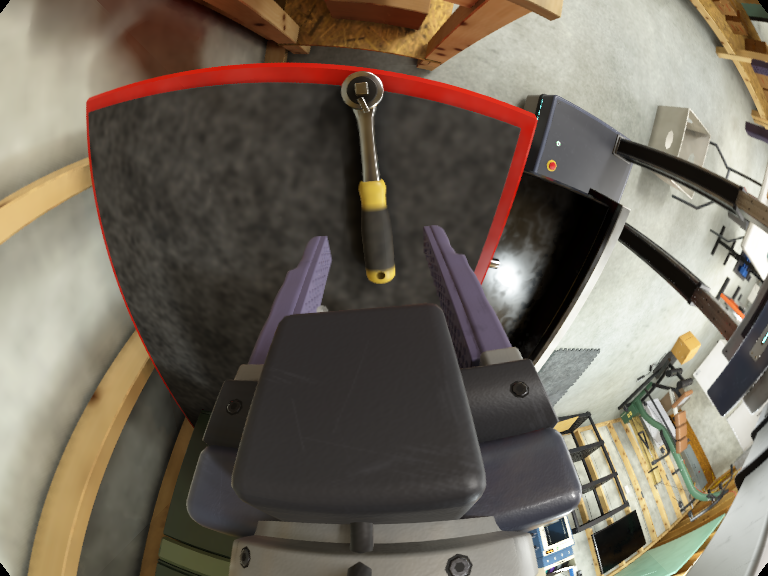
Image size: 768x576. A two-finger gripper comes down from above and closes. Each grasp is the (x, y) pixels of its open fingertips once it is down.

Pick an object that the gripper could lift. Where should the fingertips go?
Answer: [[346, 184], [396, 180]]

